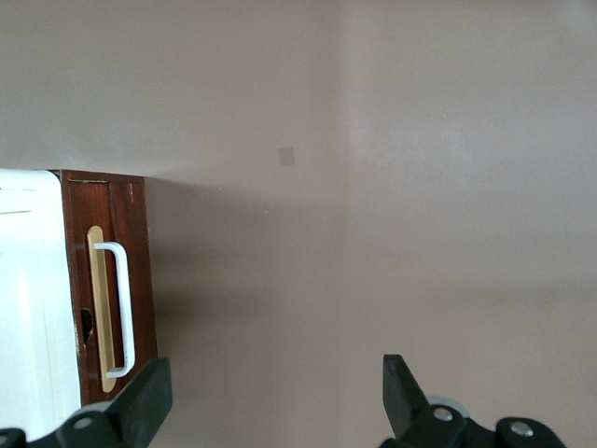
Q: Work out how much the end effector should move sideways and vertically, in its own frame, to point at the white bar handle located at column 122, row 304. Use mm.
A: Move 204mm to the left and 85mm down.
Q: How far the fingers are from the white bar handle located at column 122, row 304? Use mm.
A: Close to 346mm.
